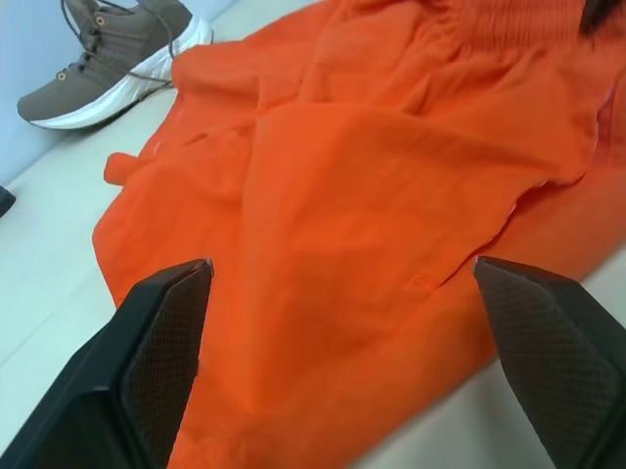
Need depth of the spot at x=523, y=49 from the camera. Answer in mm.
around 217 millimeters
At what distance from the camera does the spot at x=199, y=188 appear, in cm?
around 24.2 centimeters
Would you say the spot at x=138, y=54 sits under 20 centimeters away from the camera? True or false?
false
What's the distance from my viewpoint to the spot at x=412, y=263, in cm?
around 14.5 centimeters
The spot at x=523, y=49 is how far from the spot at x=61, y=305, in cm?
around 34.8 centimeters
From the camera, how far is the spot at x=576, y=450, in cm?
around 6.4 centimeters
